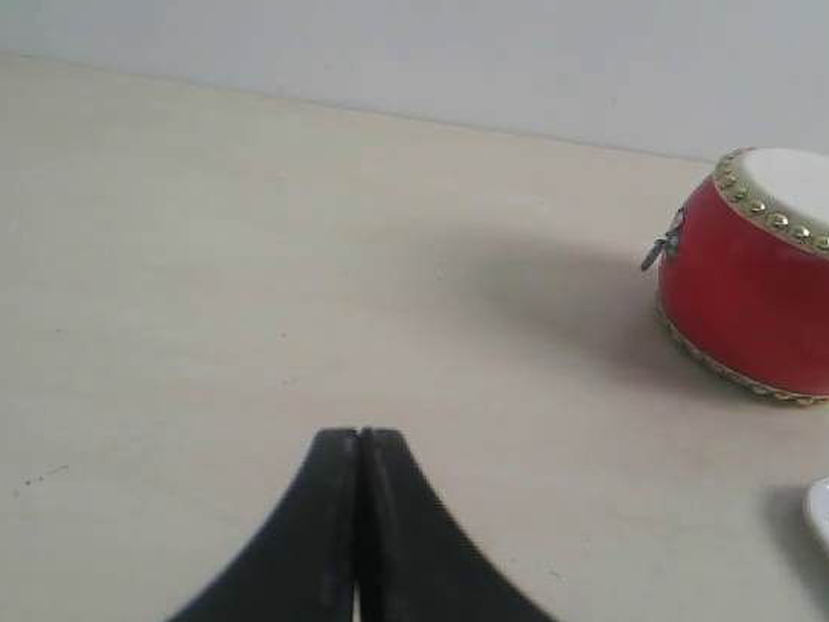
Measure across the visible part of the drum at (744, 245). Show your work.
True size ≈ 13.6 cm
Edge pixels: (744, 150), (744, 387)
Apparent size = 387 − 150 = 237 px
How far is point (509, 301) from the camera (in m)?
0.472
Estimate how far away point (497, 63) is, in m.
0.655
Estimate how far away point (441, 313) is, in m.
0.451
